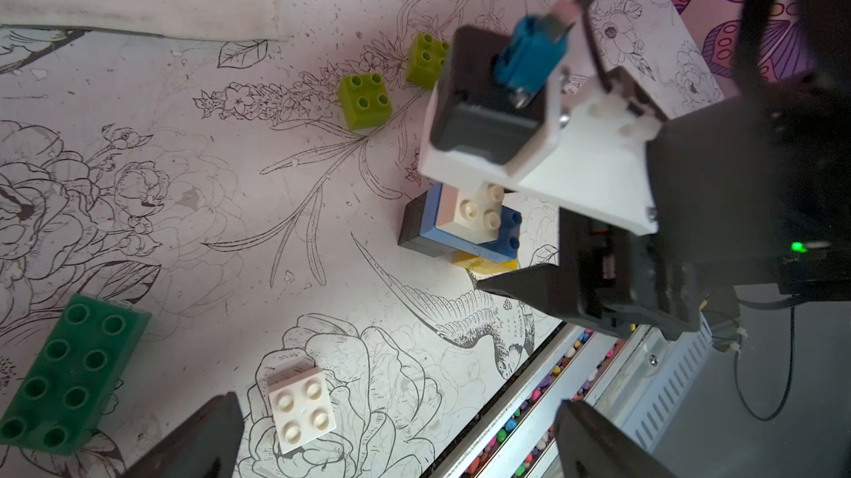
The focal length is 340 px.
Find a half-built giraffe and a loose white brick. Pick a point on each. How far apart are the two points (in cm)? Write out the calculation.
Half-built giraffe: at (477, 224), depth ≈ 19.1 cm
Loose white brick: at (299, 410), depth ≈ 19.1 cm
Gap in the image plane ≈ 14.1 cm
Depth gap = 19.1 - 19.1 = 0.0 cm
Distance = sqrt(gap in the image plane^2 + depth gap^2) = sqrt(14.1^2 + 0.0^2) = 14.1 cm
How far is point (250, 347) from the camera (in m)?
0.205
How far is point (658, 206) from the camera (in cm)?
13.7
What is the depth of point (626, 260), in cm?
13.5
